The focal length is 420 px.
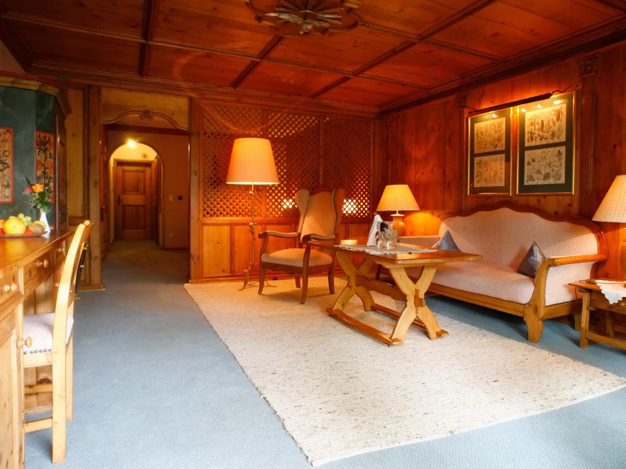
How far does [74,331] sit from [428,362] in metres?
2.41

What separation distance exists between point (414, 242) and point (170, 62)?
2.90 metres

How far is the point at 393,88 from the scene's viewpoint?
482 centimetres

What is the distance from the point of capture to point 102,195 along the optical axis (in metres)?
6.87

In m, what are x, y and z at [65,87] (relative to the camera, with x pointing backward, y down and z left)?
(-3.06, -1.05, 1.78)

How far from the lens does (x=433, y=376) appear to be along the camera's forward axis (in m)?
2.20

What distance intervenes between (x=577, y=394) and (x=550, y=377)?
206 mm

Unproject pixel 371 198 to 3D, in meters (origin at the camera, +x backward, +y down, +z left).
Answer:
(-5.81, -0.49, -0.81)

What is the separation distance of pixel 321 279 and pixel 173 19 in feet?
10.4

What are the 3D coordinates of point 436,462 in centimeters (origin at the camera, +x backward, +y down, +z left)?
(-145, 78, -42)

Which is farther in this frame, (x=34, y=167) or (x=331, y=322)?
(x=331, y=322)

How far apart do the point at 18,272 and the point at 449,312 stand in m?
3.18

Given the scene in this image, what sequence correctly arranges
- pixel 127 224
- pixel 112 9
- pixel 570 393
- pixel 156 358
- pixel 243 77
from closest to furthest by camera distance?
pixel 570 393
pixel 156 358
pixel 112 9
pixel 243 77
pixel 127 224

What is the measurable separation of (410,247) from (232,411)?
1.80 metres

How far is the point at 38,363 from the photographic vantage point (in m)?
1.40

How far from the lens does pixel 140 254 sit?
7.71 meters

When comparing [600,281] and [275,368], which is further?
[600,281]

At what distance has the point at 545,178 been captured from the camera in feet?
11.7

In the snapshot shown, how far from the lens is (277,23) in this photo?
2.99 meters

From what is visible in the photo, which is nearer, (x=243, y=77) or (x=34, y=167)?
(x=34, y=167)

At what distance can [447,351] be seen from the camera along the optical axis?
2587 mm

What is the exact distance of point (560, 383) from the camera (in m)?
2.11

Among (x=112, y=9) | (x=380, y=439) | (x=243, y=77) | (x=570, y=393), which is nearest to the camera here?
(x=380, y=439)
